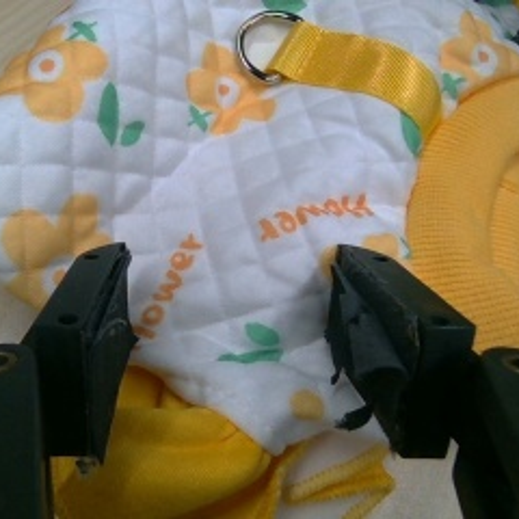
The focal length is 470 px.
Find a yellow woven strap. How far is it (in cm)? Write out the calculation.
Position in the image: (351, 59)
Endpoints: (284, 39), (439, 105)
Size in pixels = √((439 - 284)² + (105 - 39)²) = 168 px
True size ≈ 4.4 cm
Distance = focal length × true size / size in pixels = 470 × 4.4 / 168 = 12.3 cm
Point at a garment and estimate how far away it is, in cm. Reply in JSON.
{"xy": [210, 184], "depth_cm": 11.2}
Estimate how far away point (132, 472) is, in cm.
8.3
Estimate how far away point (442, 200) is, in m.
0.10
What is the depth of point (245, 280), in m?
0.10
